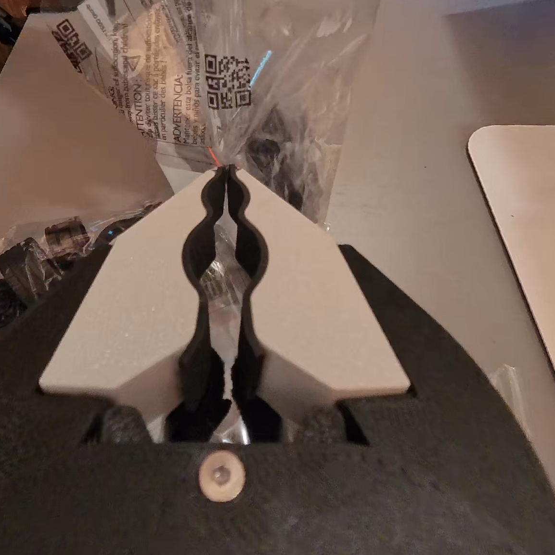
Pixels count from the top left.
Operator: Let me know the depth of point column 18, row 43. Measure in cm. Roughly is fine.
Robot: 32
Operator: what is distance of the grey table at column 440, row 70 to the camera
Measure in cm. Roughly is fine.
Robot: 35
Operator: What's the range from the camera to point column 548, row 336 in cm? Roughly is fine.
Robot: 26
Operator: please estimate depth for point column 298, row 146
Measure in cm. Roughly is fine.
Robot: 15
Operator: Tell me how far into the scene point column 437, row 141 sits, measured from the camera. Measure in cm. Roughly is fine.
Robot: 32
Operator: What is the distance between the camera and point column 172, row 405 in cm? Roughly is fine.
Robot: 8
